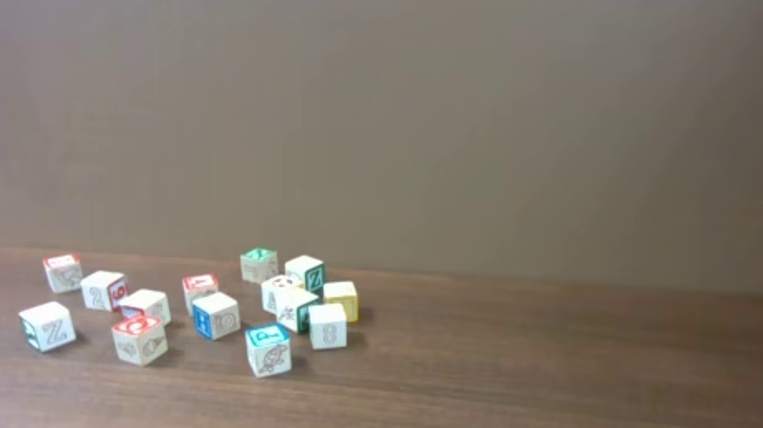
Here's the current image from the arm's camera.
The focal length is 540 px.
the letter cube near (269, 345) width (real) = 1.4 inches
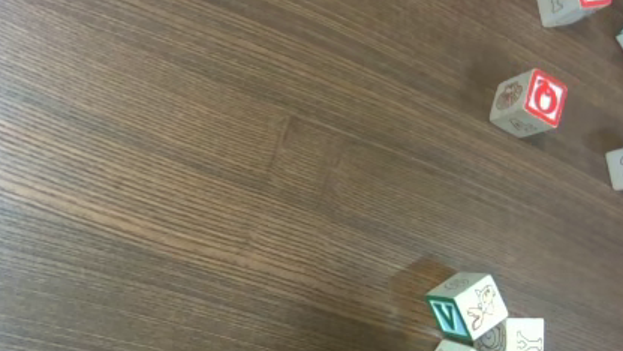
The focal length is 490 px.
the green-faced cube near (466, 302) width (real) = 1.6 inches
